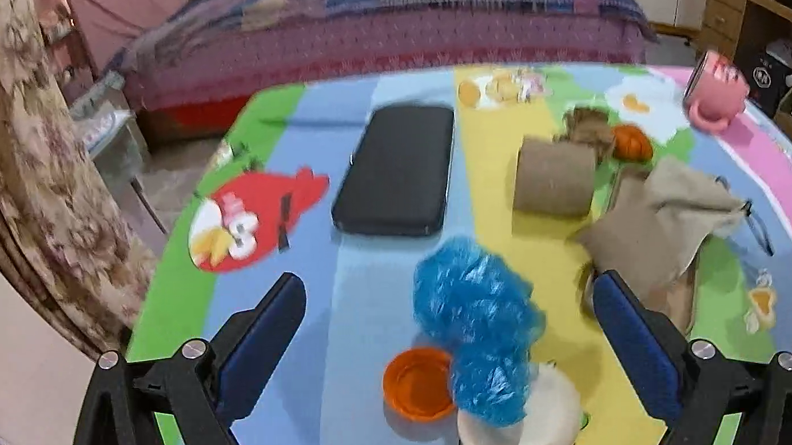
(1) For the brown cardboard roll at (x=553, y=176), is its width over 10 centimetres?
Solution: No.
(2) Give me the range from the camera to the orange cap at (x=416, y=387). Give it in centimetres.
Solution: 15.8 centimetres.
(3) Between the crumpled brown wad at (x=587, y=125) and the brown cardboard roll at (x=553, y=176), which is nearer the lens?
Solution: The brown cardboard roll.
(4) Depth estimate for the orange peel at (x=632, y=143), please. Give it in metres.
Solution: 0.278 metres.
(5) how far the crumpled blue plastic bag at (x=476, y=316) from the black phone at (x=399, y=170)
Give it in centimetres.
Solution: 15.2 centimetres.
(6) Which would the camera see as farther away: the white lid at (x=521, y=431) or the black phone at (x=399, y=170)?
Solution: The black phone.
